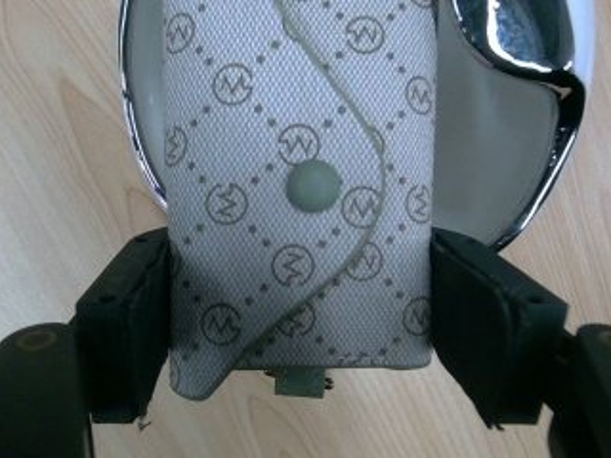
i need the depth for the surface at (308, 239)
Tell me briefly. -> Somewhere near 8.2 centimeters.
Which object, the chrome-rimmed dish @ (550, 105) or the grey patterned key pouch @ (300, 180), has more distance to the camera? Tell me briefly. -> the chrome-rimmed dish
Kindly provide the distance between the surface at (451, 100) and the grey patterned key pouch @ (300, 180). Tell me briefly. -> Roughly 8.4 centimeters in a straight line.
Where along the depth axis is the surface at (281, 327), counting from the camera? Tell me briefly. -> 8.3 centimeters from the camera.
